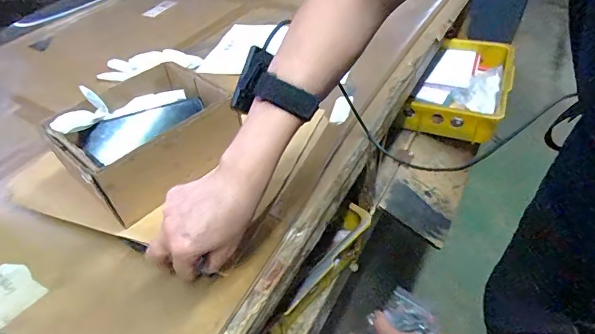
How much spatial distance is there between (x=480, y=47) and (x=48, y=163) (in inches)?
40.68

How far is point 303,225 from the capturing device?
495 millimetres

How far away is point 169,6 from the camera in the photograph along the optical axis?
1117 millimetres

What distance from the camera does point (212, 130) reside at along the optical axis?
0.52 metres

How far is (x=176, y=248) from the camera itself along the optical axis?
1.205 ft

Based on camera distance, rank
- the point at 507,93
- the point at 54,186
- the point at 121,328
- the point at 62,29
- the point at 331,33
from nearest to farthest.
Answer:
the point at 331,33 < the point at 121,328 < the point at 54,186 < the point at 507,93 < the point at 62,29

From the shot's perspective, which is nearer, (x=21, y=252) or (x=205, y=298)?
(x=205, y=298)

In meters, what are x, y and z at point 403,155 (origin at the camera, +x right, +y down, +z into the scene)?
(0.240, -0.027, 0.897)

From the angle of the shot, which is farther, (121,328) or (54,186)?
(54,186)

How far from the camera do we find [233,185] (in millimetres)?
372

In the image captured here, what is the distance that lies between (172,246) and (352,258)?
394 millimetres

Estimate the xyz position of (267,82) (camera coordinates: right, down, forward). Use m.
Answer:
(-0.027, -0.078, 0.364)

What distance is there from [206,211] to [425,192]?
0.58 metres

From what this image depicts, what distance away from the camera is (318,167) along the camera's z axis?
56.4 centimetres

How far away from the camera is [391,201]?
79.5 centimetres

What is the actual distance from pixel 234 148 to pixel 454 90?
27.59 inches

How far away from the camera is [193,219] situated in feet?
1.22

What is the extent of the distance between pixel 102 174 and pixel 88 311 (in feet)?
0.50

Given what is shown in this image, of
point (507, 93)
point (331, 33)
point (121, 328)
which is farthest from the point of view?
point (507, 93)

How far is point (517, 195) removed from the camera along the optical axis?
1302 millimetres

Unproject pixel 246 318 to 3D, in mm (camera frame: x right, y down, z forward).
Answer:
(-53, 158, 415)

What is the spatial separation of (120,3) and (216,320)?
109.5cm

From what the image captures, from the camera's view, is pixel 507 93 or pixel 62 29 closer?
pixel 507 93
